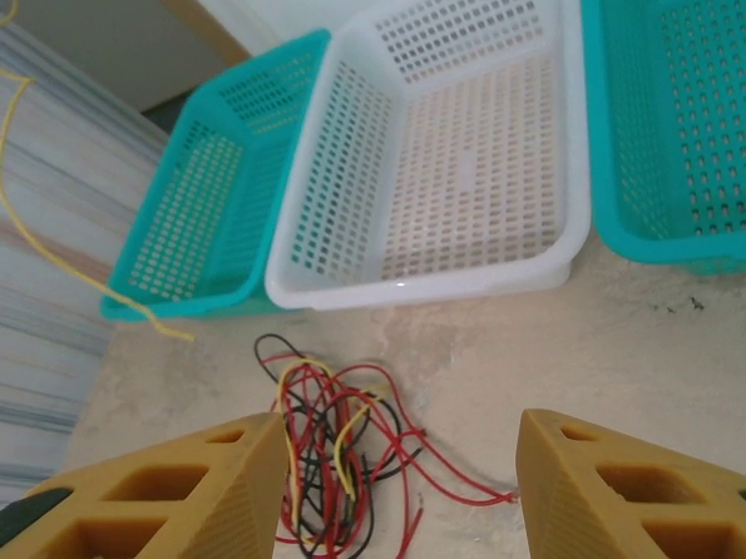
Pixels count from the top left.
finger-to-white basket located at (439,183) gap: 16.6 inches
